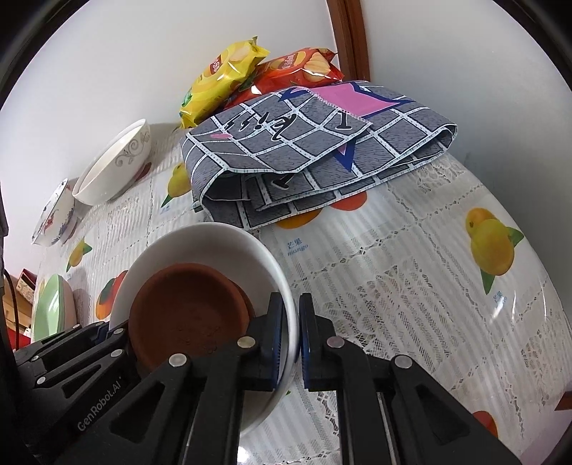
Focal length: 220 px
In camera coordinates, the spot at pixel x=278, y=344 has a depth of 3 in.
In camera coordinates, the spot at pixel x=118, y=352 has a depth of 3 in.
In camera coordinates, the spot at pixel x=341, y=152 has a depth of 7 in.
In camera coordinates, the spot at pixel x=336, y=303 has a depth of 6 in.
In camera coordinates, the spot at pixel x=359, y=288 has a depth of 6 in.
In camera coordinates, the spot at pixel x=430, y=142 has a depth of 7 in.
